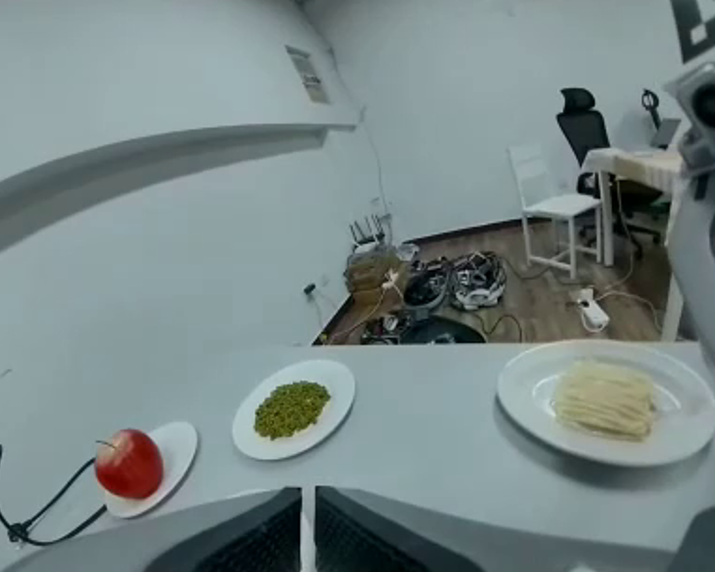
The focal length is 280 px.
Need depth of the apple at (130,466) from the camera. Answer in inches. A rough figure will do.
The depth is 8 in.
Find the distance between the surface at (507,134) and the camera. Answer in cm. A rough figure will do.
That's 260 cm.
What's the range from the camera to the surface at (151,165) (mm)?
Maybe 1099 mm.
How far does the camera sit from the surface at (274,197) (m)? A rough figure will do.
It's roughly 1.82 m from the lens.
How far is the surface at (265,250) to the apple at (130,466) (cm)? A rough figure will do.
Somewhere around 154 cm.
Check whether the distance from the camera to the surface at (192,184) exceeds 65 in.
No.
